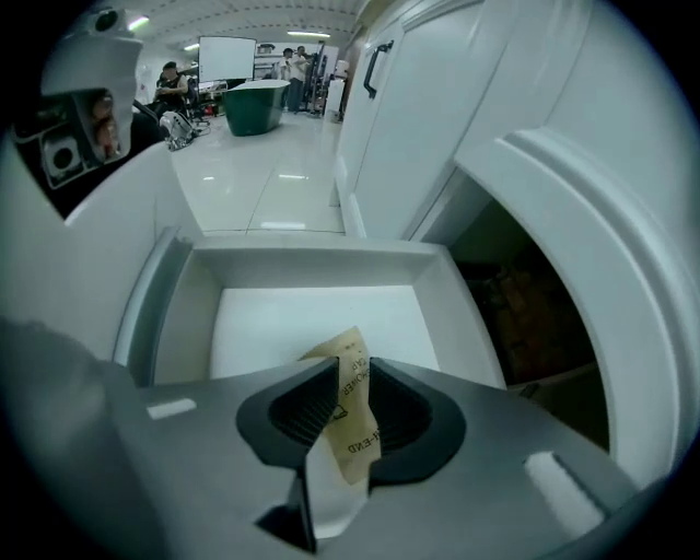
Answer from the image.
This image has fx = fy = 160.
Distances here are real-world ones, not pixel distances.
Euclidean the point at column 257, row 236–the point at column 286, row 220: 57.2 cm
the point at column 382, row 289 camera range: 17.4 cm
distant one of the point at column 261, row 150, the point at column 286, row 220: the point at column 261, row 150
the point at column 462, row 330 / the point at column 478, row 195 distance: 11.3 cm
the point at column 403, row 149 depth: 15.4 cm
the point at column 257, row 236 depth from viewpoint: 11.4 cm
